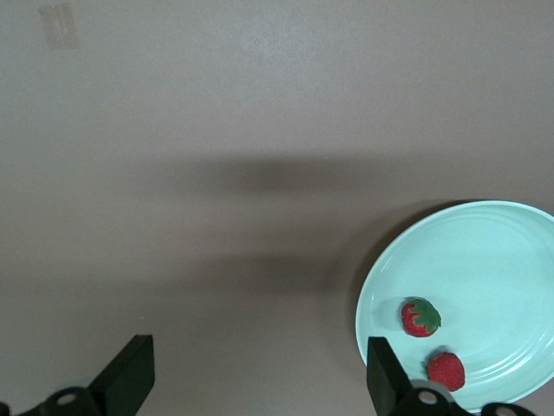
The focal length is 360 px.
[request] What is the distance between the camera and point <423, 262>, in cm? Leave out the unit.
[reply] 30.4
[request] Looking at this photo, what's the depth of point <506, 352>, in cm? Leave out the unit.
[reply] 32.6
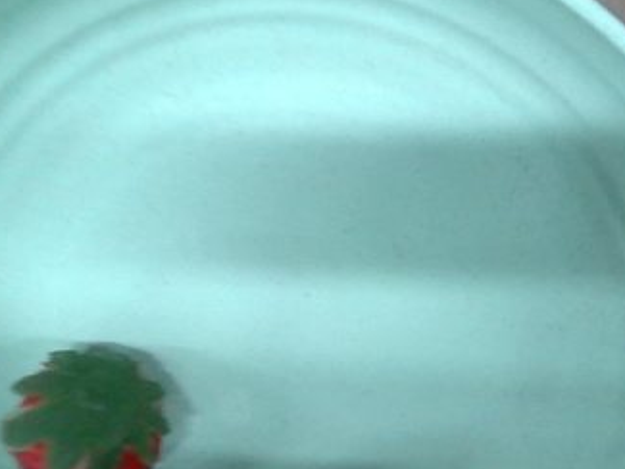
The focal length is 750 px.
[request] What is the distance between the camera and point <31, 104>, in cm? Leave out the unit.
[reply] 15.9
[request] Looking at this photo, what's the depth of point <375, 454>, in cm? Leave out the unit.
[reply] 17.3
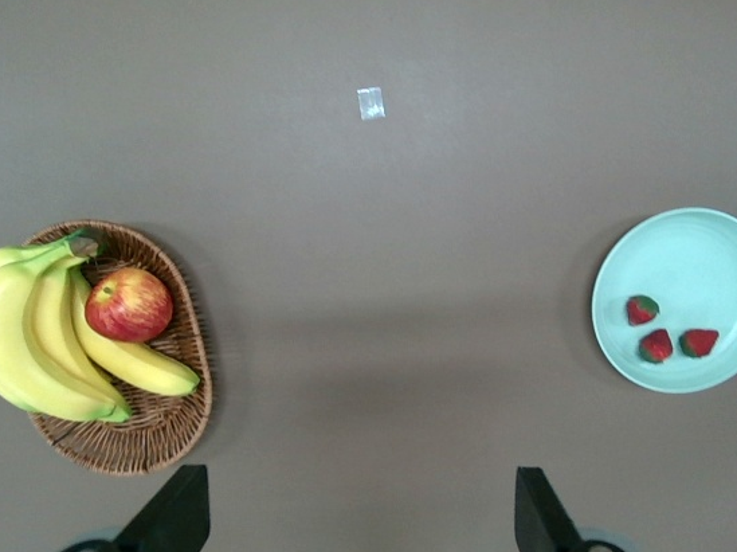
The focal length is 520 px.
[request] What is the distance between the camera and point <724, 281>, in cm? Leave out the unit.
[reply] 53.9
[request] Looking at this photo, what's the depth of point <83, 316>, in cm? Leave out the unit.
[reply] 53.1
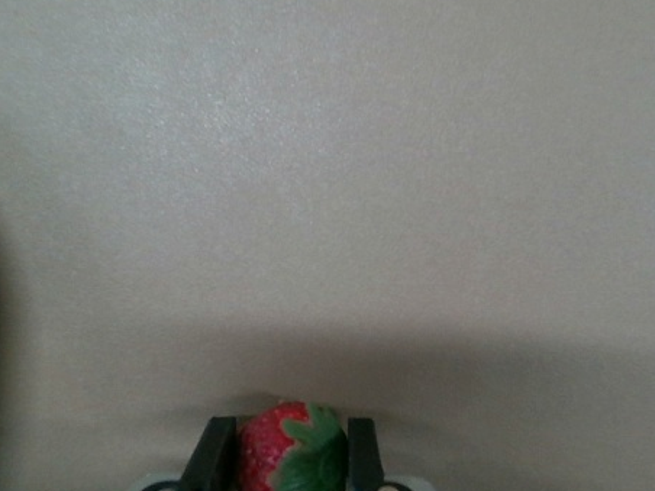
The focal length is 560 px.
[request] What is the distance between the camera and point <39, 273>, in cm? Leave out the unit.
[reply] 16.3
[request] Looking at this photo, what's the depth of point <263, 122>, in cm? Leave out the unit.
[reply] 16.3
